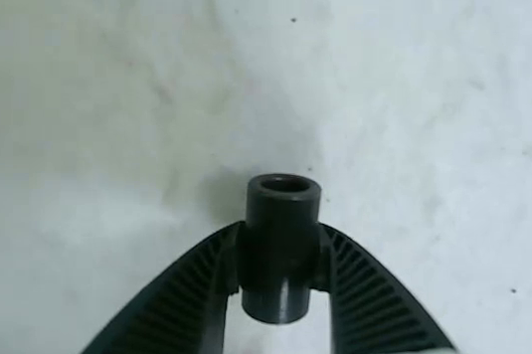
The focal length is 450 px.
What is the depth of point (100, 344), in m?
0.08
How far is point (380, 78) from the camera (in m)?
0.12
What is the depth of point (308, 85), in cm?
12.0
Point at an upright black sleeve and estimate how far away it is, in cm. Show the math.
Location: (280, 244)
Edge pixels: (283, 174), (283, 323)
Size in the image = 323 - 174 = 149 px
Actual size ~ 3.9 cm
Depth = focal length * actual size / size in the image = 450 * 3.9 / 149 = 11.8 cm
